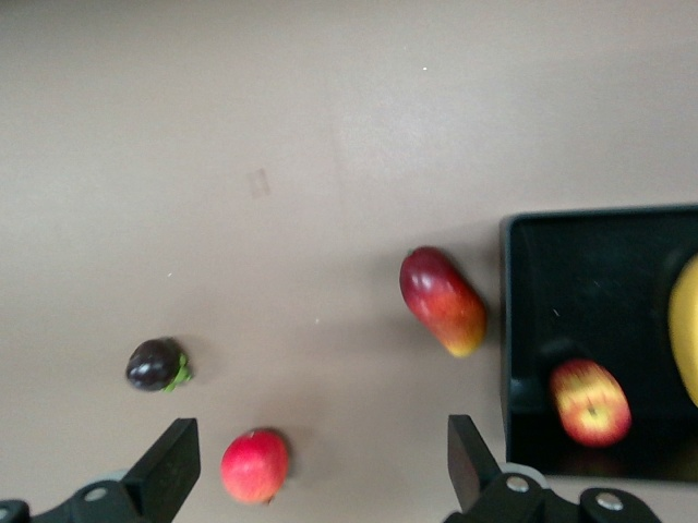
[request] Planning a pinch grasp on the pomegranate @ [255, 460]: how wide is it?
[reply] 78 mm
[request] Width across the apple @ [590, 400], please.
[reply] 61 mm
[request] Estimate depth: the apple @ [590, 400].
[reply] 391 mm
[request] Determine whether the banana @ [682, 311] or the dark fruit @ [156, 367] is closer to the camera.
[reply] the banana
